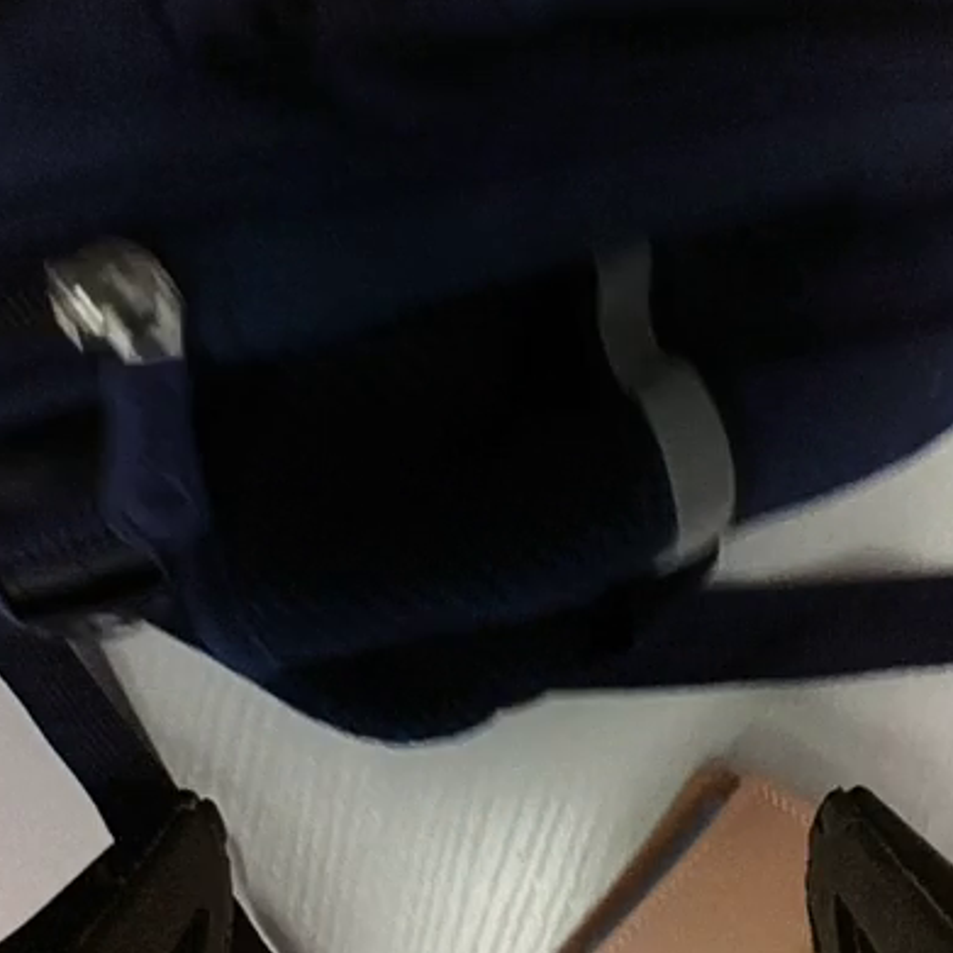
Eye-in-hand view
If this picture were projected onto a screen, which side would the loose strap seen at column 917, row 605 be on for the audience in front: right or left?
Right
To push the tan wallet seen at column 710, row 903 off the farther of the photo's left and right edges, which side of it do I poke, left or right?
Right
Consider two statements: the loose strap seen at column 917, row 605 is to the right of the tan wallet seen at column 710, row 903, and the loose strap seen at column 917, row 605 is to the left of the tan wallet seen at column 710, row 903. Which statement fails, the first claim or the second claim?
The second claim
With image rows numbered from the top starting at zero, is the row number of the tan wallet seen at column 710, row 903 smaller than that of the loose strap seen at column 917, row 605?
No
